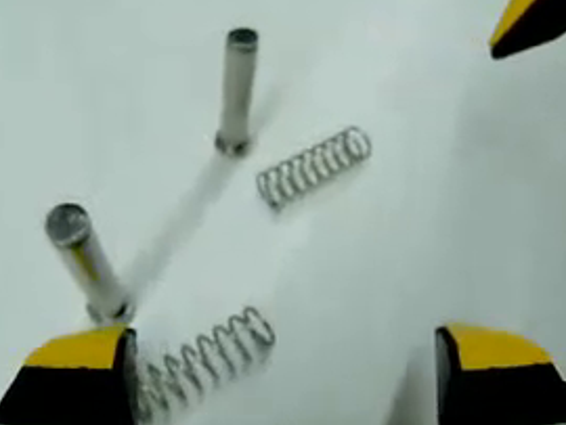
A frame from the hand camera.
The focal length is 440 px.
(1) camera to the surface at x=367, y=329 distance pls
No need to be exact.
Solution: Looks like 15 cm.
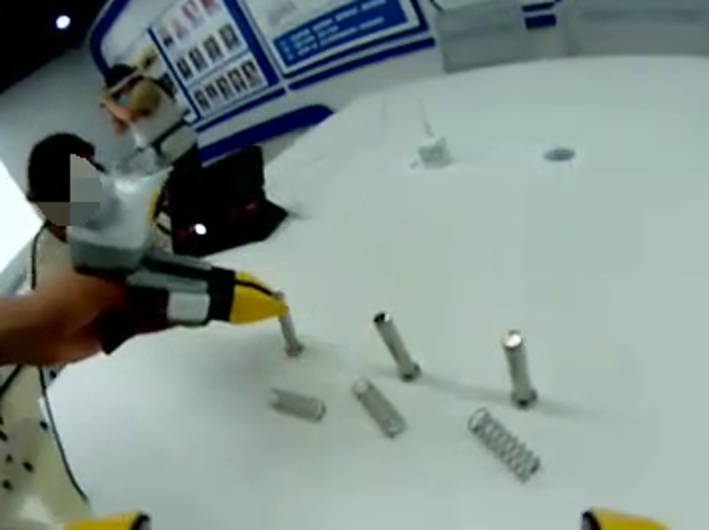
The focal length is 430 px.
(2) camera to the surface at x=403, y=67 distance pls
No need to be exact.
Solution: Looks like 228 cm.
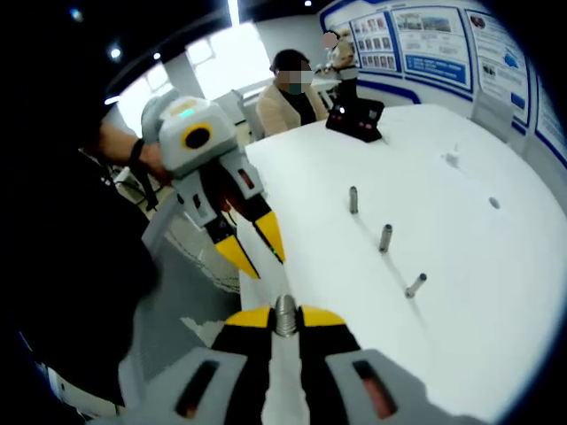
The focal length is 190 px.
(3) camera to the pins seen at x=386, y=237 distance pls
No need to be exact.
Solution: Looks like 24 cm.
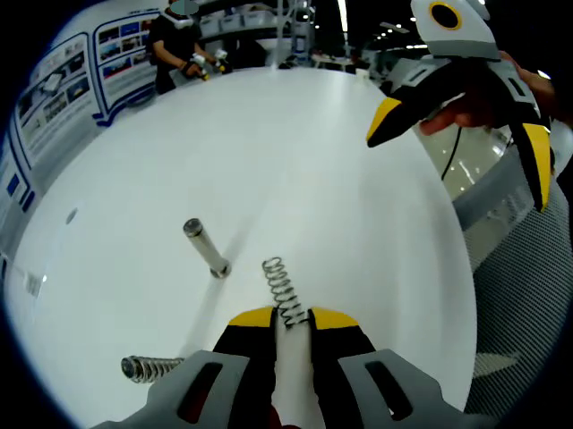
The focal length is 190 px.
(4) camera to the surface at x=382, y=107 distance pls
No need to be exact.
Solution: Looks like 12 cm.
